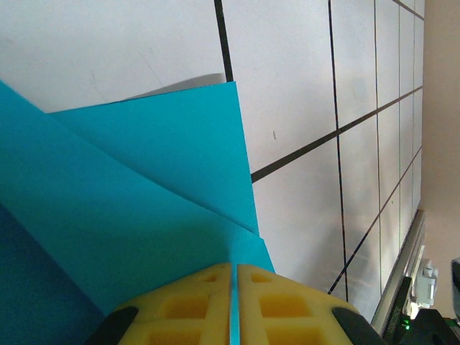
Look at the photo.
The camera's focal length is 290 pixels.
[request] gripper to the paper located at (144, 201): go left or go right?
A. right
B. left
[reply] B. left
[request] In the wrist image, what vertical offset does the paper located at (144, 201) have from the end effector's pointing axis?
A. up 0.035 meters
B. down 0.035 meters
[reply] A. up 0.035 meters
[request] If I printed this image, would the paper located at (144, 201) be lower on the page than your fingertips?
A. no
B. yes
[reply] A. no
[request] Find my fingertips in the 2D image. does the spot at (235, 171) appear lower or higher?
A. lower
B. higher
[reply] B. higher
